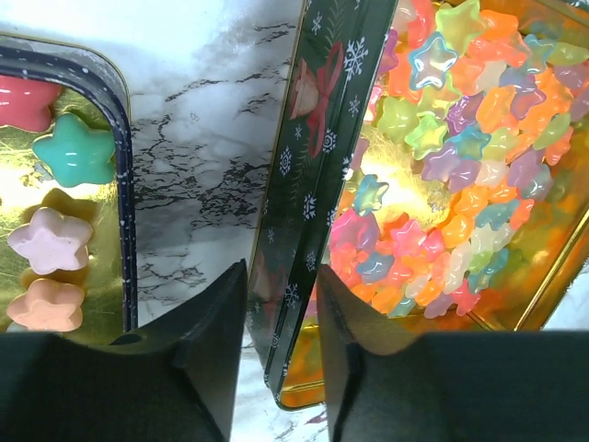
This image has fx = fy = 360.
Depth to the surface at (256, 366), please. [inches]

8.4 in.

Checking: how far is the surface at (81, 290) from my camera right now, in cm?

13.4 cm.

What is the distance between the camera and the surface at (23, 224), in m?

0.123 m.

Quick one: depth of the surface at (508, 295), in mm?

232 mm.

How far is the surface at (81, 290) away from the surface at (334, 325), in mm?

103 mm.

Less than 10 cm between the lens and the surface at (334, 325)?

Yes.

